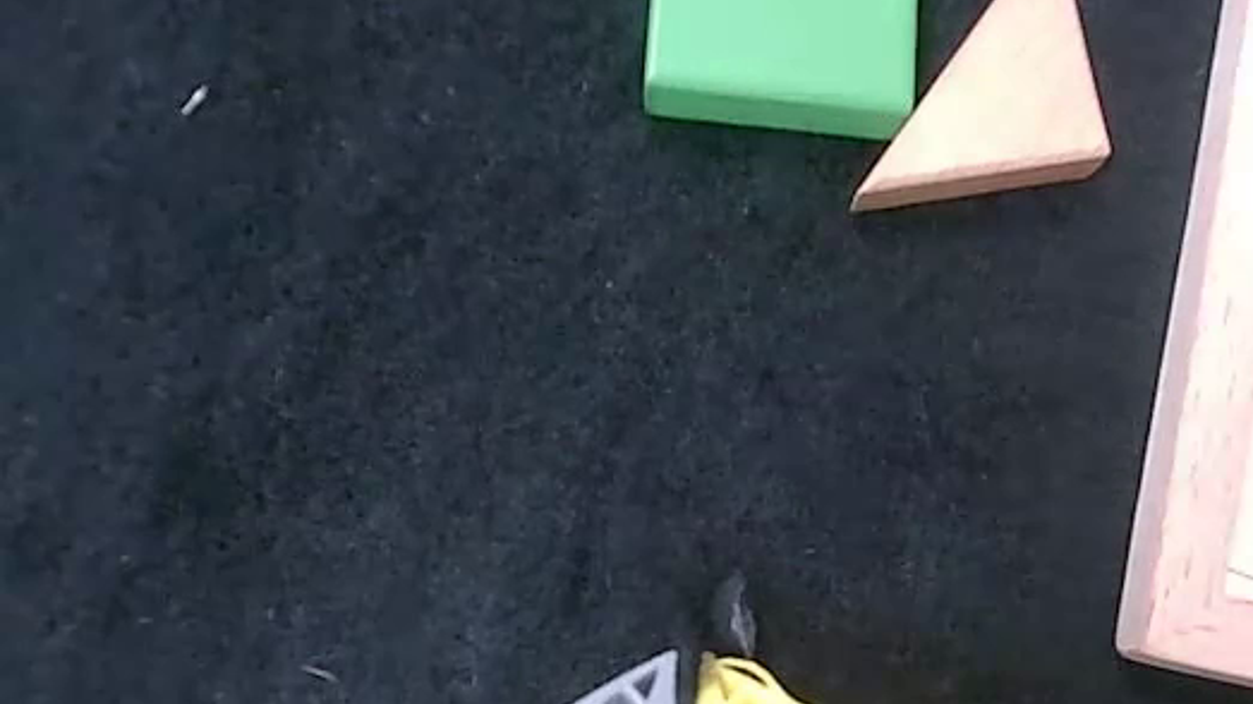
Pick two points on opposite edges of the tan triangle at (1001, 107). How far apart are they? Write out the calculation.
Actual span ≈ 2.4 cm
Opposite edges: (945, 68), (1092, 172)
Apparent span = √((1092 − 945)² + (172 − 68)²) = 180 px
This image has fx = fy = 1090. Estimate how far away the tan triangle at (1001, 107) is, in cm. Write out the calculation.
Distance from the camera = focal length × actual span ÷ apparent span = 1090 × 2.4 ÷ 180 = 14.5 cm
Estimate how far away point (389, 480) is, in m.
0.138
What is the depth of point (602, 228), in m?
0.144
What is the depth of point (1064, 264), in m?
0.148
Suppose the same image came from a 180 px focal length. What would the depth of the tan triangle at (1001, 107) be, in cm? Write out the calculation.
Distance from the camera = focal length × actual span ÷ apparent span = 180 × 2.4 ÷ 180 = 2.4 cm
